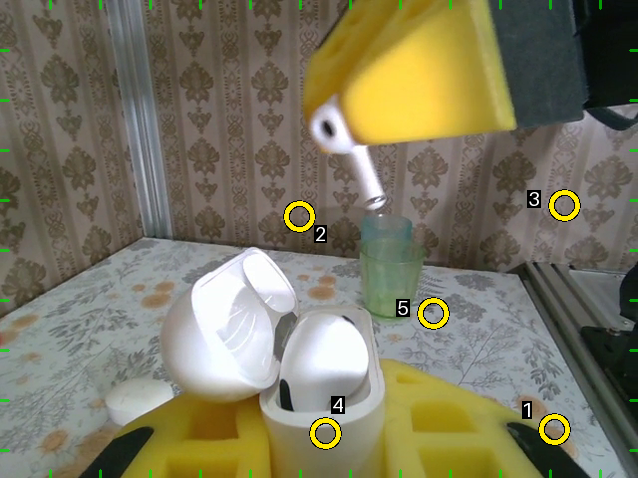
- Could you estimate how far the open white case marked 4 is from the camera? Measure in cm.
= 5.6
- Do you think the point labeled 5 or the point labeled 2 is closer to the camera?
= point labeled 5
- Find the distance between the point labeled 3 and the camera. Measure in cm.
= 64.2
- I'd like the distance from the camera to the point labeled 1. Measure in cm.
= 35.1
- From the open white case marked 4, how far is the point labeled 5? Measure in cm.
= 50.5
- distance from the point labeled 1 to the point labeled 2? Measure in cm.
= 52.5
